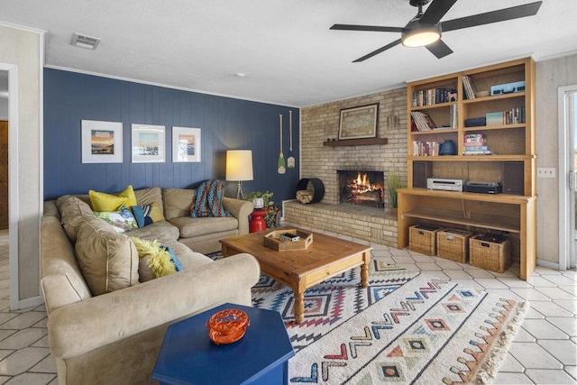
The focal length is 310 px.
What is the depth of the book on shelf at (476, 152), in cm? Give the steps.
Endpoints: (463, 152), (492, 152)
True size ≈ 34.6 cm
Apparent size = 492 − 463 = 29 px
Distance = focal length × true size / apparent size = 310 × 34.6 / 29 = 369.9 cm
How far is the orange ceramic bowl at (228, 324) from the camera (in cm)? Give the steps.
Endpoints: (205, 325), (249, 325)
True size ≈ 17.7 cm
Apparent size = 249 − 205 = 44 px
Distance = focal length × true size / apparent size = 310 × 17.7 / 44 = 124.7 cm
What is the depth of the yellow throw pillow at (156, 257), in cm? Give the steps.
Endpoints: (132, 236), (161, 277)
True size ≈ 27.3 cm
Apparent size = √((161 − 132)² + (277 − 236)²) = 50 px
Distance = focal length × true size / apparent size = 310 × 27.3 / 50 = 169.3 cm
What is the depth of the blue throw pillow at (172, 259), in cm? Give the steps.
Endpoints: (165, 245), (180, 271)
True size ≈ 17.6 cm
Apparent size = √((180 − 165)² + (271 − 245)²) = 30 px
Distance = focal length × true size / apparent size = 310 × 17.6 / 30 = 181.9 cm
